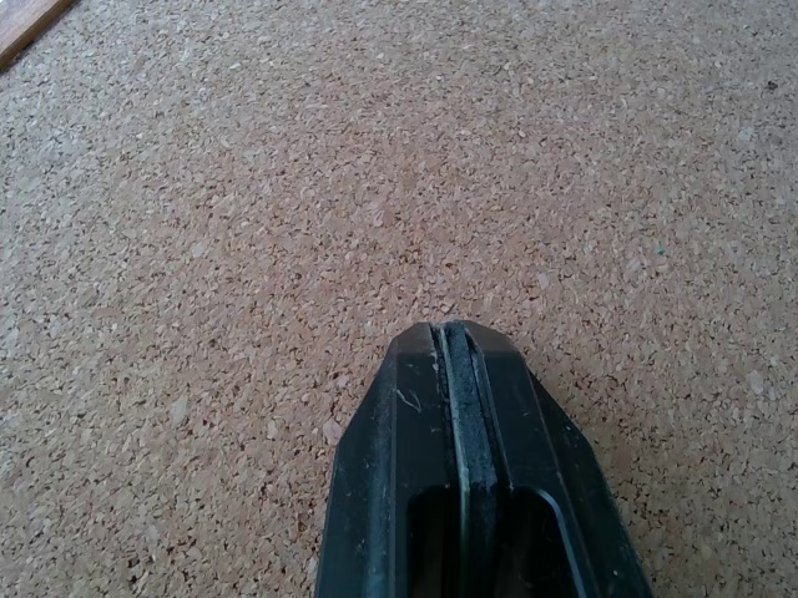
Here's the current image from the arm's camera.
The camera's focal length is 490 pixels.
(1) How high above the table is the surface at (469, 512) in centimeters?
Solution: 3.5 cm
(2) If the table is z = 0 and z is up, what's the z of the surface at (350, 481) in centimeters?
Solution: 3.4 cm
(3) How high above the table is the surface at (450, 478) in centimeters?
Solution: 3.8 cm
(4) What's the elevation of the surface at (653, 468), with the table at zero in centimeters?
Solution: 0.0 cm
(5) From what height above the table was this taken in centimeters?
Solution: 10.1 cm
